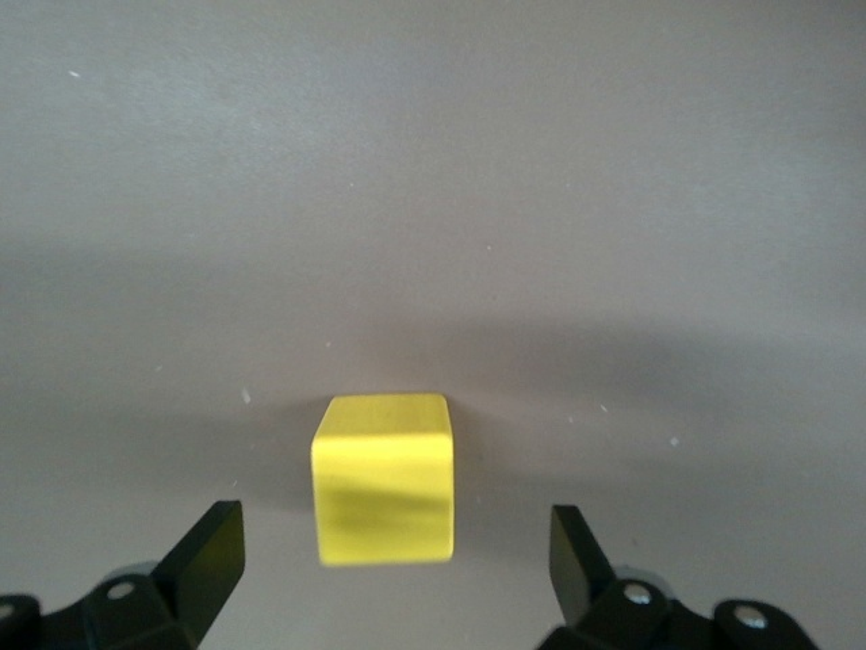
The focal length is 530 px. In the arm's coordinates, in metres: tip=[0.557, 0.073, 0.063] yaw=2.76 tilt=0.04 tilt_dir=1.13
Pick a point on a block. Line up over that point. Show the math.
Block: pixel (382, 477)
Going straight down, the gripper lands at: (405, 489)
Gap right in the picture ≈ -0.008 m
Gap up in the picture ≈ 0.004 m
Picture right, in the arm's axes = (cos(yaw), sin(yaw)) = (cos(2.76), sin(2.76)) = (-0.928, 0.372)
Picture up, in the arm's axes = (-sin(yaw), cos(yaw)) = (-0.372, -0.928)
Move = gap right * picture right + gap up * picture up = -0.008 * (-0.928, 0.372) + 0.004 * (-0.372, -0.928) = (0.006, -0.007) m
New position = tip + move = (0.557, 0.073) + (0.006, -0.007) = (0.563, 0.066) m
Distance to move = sqrt(0.006^2 + (-0.007)^2) = 0.009 m
Lined up before moving (within 0.02 m)? 0.009 < 0.02, so yes
